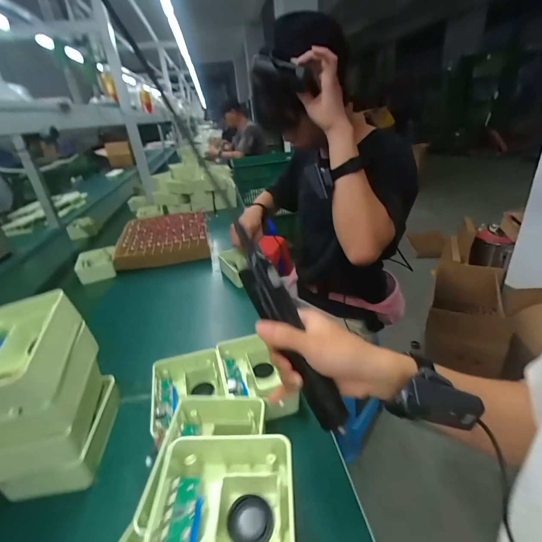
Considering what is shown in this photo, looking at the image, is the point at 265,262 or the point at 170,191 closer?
the point at 265,262

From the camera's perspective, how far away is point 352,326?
0.888 metres

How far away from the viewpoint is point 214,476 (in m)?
0.288

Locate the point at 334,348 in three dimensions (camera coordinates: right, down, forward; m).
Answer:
(0.062, 0.076, 0.304)

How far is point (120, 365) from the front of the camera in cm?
78.0

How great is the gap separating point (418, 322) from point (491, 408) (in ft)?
7.337

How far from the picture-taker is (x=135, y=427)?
481 mm

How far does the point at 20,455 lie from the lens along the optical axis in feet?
1.118

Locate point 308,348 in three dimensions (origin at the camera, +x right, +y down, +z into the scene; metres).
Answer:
(0.036, 0.074, 0.298)

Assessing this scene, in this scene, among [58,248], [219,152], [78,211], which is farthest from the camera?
[219,152]

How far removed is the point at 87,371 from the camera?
40.9 centimetres

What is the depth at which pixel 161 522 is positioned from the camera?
0.234 meters

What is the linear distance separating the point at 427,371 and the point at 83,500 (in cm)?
46.1

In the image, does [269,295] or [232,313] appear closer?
[269,295]

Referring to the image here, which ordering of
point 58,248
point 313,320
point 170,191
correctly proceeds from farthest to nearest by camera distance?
point 170,191 > point 58,248 > point 313,320

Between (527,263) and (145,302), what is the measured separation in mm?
1730

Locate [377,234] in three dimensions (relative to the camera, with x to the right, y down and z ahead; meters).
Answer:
(0.203, -0.070, 0.591)

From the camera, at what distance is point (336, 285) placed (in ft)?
2.811

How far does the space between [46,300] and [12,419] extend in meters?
0.143

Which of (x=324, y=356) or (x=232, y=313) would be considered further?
(x=232, y=313)

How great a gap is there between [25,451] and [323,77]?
0.667m

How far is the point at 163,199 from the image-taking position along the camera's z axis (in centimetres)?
139.8

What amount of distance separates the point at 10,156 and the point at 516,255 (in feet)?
8.290
